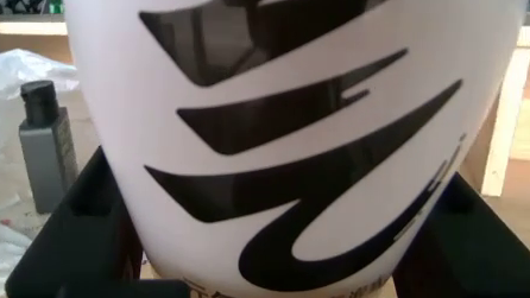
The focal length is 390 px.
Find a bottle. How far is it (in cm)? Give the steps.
Position in the image: (45, 126)
Opposite edges: (23, 150), (72, 141)
Size in pixels = √((72 - 23)² + (150 - 141)²) = 50 px
Real size ≈ 5.0 cm
Depth = focal length × real size / size in pixels = 390 × 5.0 / 50 = 39.0 cm
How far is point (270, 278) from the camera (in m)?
0.072
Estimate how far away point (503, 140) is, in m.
0.388
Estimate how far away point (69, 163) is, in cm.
42.9
